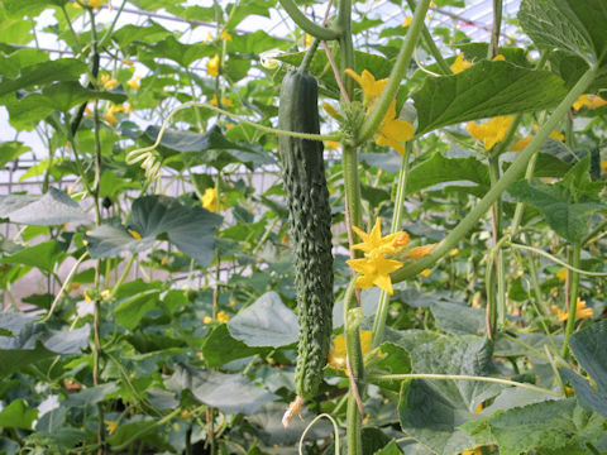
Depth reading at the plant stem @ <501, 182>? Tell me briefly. Depth: 762 mm.
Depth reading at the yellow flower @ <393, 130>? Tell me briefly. Depth: 786 mm.
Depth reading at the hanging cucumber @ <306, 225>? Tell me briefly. Depth: 746 mm.
